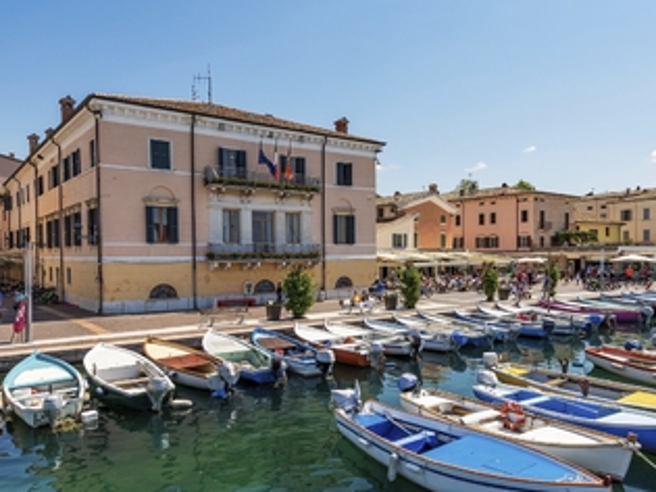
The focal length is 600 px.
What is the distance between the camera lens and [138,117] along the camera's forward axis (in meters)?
31.9

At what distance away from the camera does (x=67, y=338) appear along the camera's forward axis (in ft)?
76.9

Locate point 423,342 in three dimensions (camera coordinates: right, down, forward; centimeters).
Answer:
(395, 398, 2432)

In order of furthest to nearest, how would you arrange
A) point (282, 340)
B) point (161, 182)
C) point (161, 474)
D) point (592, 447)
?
1. point (161, 182)
2. point (282, 340)
3. point (161, 474)
4. point (592, 447)

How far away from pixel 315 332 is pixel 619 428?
1448cm

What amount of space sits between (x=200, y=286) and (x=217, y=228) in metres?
3.36

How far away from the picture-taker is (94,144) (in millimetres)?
31483

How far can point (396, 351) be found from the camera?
22982mm

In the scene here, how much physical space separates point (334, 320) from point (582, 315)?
1251 cm

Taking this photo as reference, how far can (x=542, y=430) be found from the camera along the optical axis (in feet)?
36.9

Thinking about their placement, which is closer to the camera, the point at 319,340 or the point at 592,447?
the point at 592,447

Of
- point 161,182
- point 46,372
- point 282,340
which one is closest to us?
point 46,372

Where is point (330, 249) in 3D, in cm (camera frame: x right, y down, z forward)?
(21, 24, 3824)

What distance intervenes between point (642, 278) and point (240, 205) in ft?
118

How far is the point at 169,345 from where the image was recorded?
21.5 metres

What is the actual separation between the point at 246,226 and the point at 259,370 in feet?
56.0

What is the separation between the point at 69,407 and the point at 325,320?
14.5 m

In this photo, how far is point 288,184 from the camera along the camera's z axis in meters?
35.5

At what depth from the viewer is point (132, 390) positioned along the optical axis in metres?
16.1

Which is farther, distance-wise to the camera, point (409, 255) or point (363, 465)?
point (409, 255)

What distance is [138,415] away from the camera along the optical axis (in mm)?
16191

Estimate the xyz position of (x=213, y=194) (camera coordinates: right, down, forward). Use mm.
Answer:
(-6233, -2767, 34025)

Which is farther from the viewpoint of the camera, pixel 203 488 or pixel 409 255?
pixel 409 255
